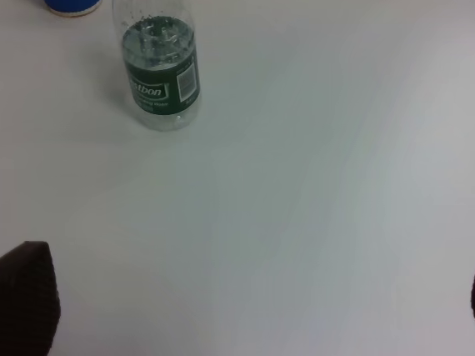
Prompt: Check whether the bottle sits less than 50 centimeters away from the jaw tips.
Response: yes

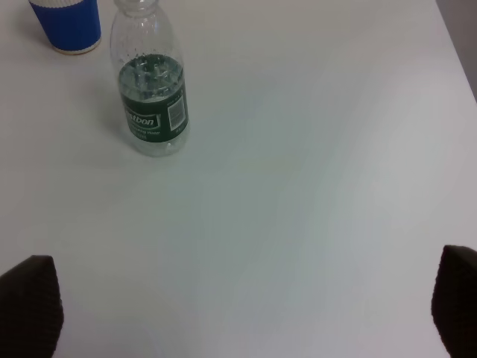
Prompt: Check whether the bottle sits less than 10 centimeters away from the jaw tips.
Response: no

